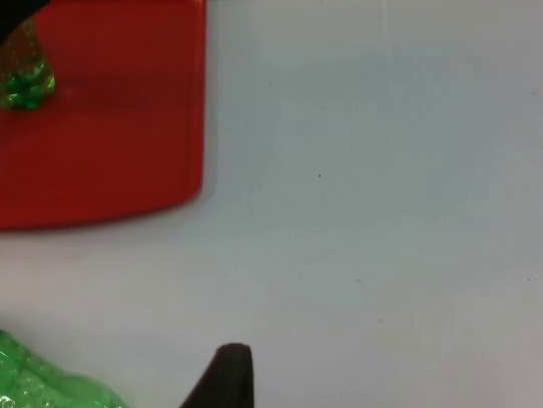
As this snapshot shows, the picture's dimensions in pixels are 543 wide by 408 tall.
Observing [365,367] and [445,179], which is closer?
[365,367]

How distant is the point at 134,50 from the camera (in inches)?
25.91

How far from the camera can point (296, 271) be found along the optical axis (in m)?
0.465

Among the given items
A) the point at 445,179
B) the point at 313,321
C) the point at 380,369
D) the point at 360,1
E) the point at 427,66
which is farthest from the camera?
the point at 360,1

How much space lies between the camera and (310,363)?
41.4 cm

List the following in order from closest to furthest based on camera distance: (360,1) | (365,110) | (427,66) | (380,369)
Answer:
(380,369)
(365,110)
(427,66)
(360,1)

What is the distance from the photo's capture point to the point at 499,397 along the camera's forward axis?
39.2 centimetres

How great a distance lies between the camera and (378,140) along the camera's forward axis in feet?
1.818

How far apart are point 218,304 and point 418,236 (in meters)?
0.165

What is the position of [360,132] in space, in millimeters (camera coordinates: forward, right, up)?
(562, 82, 66)

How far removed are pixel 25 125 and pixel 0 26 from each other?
12.5 cm

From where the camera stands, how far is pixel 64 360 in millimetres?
425

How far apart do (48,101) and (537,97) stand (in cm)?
47.0

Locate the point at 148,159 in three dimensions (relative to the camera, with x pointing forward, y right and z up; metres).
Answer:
(0.549, -0.110, 0.039)

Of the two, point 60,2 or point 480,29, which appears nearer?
point 480,29

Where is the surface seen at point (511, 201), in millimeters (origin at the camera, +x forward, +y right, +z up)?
(499, 196, 2)

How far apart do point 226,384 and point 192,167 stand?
0.446m

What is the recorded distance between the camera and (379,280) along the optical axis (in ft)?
1.494

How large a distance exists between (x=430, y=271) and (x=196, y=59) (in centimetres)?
33.5

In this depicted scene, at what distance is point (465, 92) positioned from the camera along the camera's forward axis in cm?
59.1

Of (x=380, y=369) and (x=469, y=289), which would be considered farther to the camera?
(x=469, y=289)

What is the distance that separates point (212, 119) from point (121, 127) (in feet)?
0.280

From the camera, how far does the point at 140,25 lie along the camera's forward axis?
2.261ft
